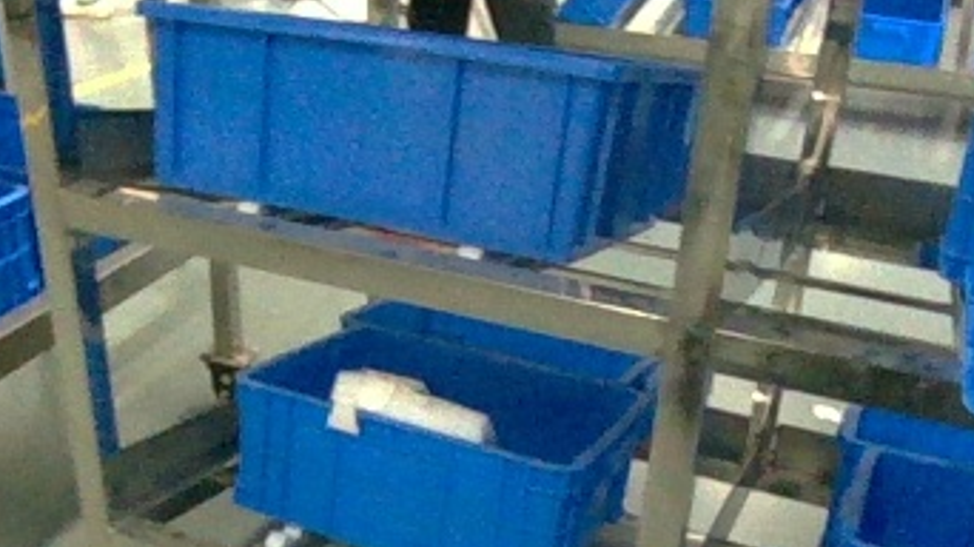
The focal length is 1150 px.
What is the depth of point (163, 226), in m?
1.101
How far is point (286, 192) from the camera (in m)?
1.095
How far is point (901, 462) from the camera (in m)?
1.353
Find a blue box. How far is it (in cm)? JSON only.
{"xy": [505, 514], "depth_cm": 123.3}
